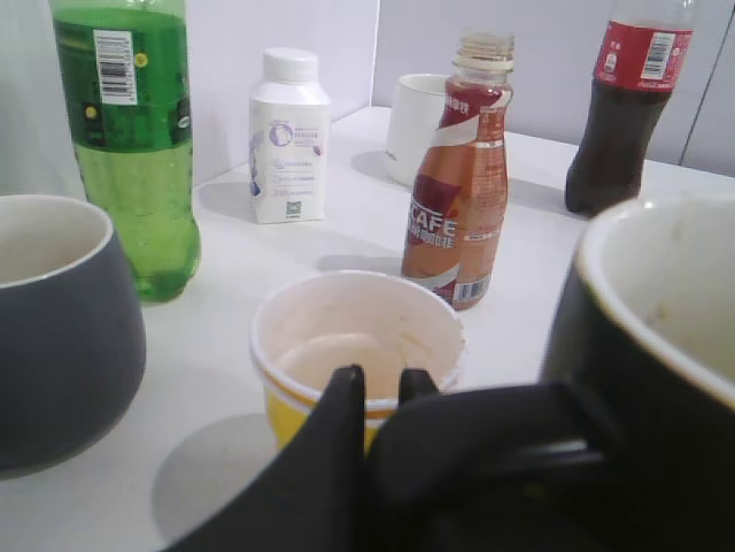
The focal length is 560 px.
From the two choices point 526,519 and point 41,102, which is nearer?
point 526,519

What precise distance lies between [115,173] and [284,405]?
0.566 ft

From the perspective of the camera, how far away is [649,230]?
0.343 feet

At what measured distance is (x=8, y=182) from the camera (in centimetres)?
33.5

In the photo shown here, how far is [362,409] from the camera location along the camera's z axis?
99 millimetres

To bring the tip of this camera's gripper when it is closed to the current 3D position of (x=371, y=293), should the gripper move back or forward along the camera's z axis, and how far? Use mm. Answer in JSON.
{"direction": "forward", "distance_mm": 97}

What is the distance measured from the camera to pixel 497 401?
0.241 ft

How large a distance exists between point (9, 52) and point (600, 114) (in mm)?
411

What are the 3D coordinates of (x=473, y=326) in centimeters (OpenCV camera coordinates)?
(6.3, 4.1, 33.7)

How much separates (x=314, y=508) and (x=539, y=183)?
1.725ft

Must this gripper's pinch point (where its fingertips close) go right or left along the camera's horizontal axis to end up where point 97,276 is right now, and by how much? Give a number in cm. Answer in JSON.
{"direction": "left", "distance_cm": 10.6}

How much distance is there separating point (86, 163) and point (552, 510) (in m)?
0.28

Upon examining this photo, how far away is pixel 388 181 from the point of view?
0.53 metres

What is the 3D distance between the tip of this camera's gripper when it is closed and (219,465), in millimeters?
142

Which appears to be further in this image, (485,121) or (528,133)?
(528,133)

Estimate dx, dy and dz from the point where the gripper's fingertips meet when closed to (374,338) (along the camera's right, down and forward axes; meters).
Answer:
(0.000, -0.004, 0.097)

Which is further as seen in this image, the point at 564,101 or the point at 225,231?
the point at 564,101

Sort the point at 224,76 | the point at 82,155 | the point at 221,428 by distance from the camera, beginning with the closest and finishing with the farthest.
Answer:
the point at 221,428 → the point at 82,155 → the point at 224,76

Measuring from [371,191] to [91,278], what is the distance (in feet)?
1.03

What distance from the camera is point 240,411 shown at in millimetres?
262

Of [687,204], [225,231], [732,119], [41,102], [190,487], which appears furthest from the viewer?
[732,119]

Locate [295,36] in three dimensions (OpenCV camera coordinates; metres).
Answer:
(-0.071, -0.218, 0.562)

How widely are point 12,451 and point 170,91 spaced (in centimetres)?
17.2

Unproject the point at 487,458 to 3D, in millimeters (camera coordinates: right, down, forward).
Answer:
(14, 24, 66)

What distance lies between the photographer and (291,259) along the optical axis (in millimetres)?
386

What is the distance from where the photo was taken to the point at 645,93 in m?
0.43

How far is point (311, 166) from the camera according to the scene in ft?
1.36
